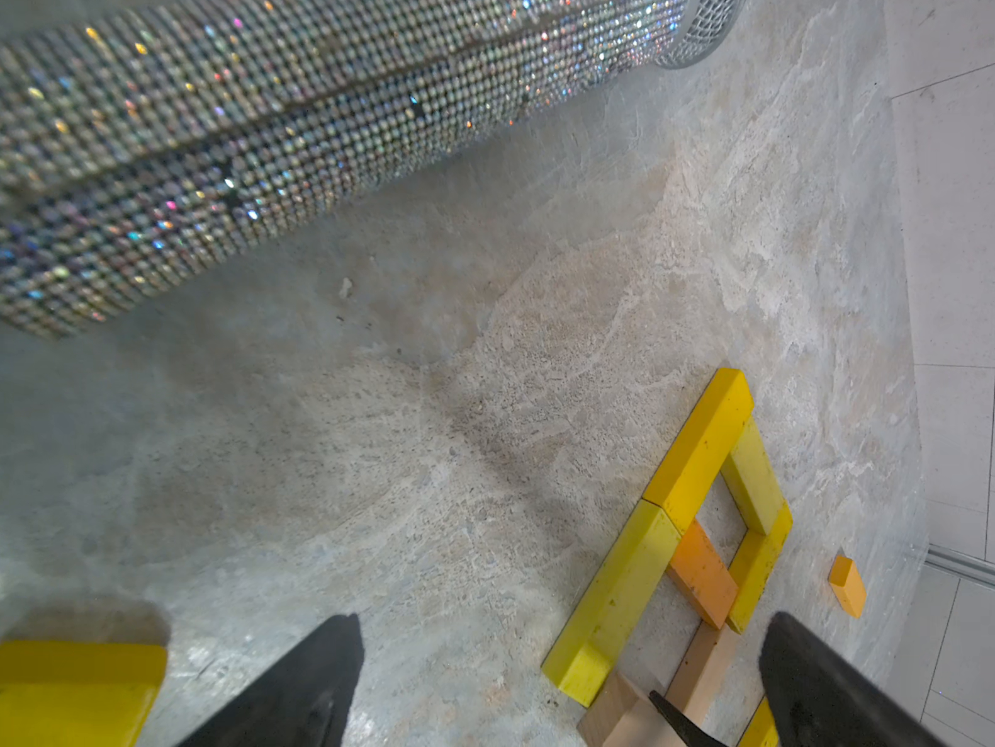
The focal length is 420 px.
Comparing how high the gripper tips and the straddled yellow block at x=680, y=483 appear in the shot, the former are lower.
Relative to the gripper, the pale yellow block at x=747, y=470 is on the right.
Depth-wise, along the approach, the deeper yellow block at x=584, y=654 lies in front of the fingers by 5.3 centimetres.
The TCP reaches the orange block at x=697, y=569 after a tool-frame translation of 7.7 centimetres right, 10.3 centimetres down and 10.5 centimetres forward.
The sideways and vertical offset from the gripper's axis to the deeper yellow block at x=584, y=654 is 1.1 centimetres right and 9.2 centimetres down.
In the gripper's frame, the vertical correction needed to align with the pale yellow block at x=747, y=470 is 7.0 centimetres down.
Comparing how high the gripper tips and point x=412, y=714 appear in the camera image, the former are higher.
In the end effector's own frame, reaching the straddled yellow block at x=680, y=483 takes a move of 6.1 centimetres right, 4.8 centimetres down and 10.7 centimetres forward.
